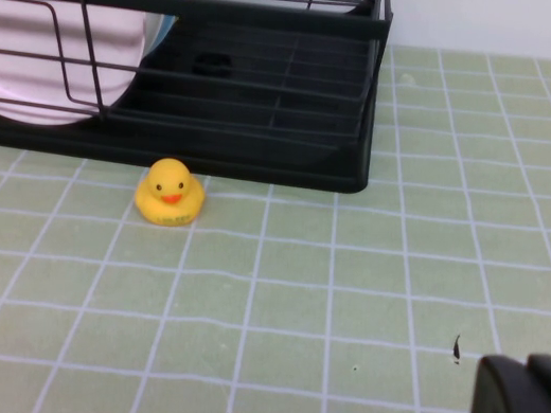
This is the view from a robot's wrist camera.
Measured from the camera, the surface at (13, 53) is 47.2 cm away.
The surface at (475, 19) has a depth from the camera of 68.6 cm.
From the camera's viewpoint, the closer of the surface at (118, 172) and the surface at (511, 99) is the surface at (118, 172).
